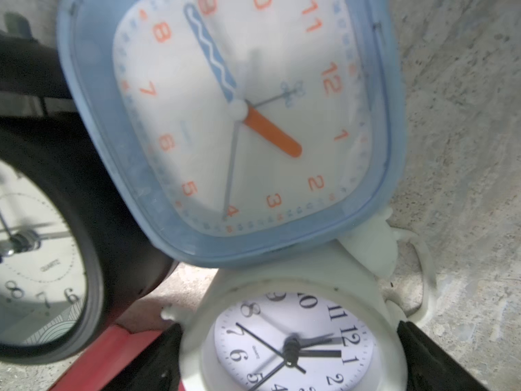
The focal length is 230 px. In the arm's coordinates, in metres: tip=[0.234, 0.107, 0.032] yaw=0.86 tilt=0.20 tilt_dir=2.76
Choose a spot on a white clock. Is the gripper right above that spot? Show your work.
White clock: pixel (292, 342)
Where the gripper would land: (287, 335)
Gap right in the picture ≈ 0.002 m
Gap up in the picture ≈ 0.005 m, after correcting for the viewing angle (in raw pixels, the point is below the landing spot)
Picture right, in the arm's axes = (cos(yaw), sin(yaw)) = (cos(0.86), sin(0.86)) = (0.652, 0.758)
Picture up, in the arm's axes = (-sin(yaw), cos(yaw)) = (-0.758, 0.652)
Move = gap right × picture right + gap up × picture up = 0.002 × (0.652, 0.758) + 0.005 × (-0.758, 0.652) = (-0.002, 0.005) m
New position = tip + move = (0.234, 0.107) + (-0.002, 0.005) = (0.232, 0.112) m
Distance to move = √((-0.002)² + 0.005²) = 0.005 m
Lined up (within 0.02 m)? 0.005 < 0.02, so yes
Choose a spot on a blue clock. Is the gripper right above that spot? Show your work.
Blue clock: pixel (239, 103)
Where the gripper would land: (287, 335)
Gap right in the picture ≈ -0.016 m
Gap up in the picture ≈ 0.083 m
Picture right, in the arm's axes = (cos(yaw), sin(yaw)) = (cos(0.86), sin(0.86)) = (0.652, 0.758)
Picture up, in the arm's axes = (-sin(yaw), cos(yaw)) = (-0.758, 0.652)
Move = gap right × picture right + gap up × picture up = -0.016 × (0.652, 0.758) + 0.083 × (-0.758, 0.652) = (-0.073, 0.042) m
New position = tip + move = (0.234, 0.107) + (-0.073, 0.042) = (0.161, 0.149) m
Distance to move = √((-0.073)² + 0.042²) = 0.084 m
Lined up (within 0.02 m)? 0.084 ≥ 0.02, so no
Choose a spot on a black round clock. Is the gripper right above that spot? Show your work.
Black round clock: pixel (54, 258)
Where the gripper would land: (287, 335)
Gap right in the picture ≈ -0.082 m
Gap up in the picture ≈ 0.035 m
Picture right, in the arm's axes = (cos(yaw), sin(yaw)) = (cos(0.86), sin(0.86)) = (0.652, 0.758)
Picture up, in the arm's axes = (-sin(yaw), cos(yaw)) = (-0.758, 0.652)
Move = gap right × picture right + gap up × picture up = -0.082 × (0.652, 0.758) + 0.035 × (-0.758, 0.652) = (-0.080, -0.039) m
New position = tip + move = (0.234, 0.107) + (-0.080, -0.039) = (0.154, 0.068) m
Distance to move = √((-0.080)² + (-0.039)²) = 0.089 m
Lined up (within 0.02 m)? 0.089 ≥ 0.02, so no
